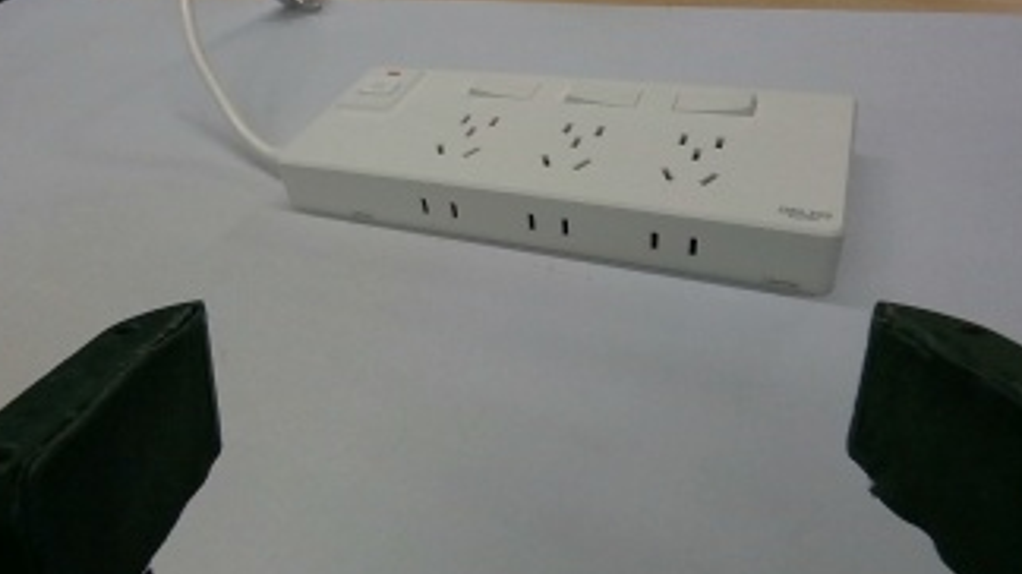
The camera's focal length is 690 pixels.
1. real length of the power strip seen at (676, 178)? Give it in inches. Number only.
8.2
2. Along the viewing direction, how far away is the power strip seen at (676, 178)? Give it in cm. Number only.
23.2
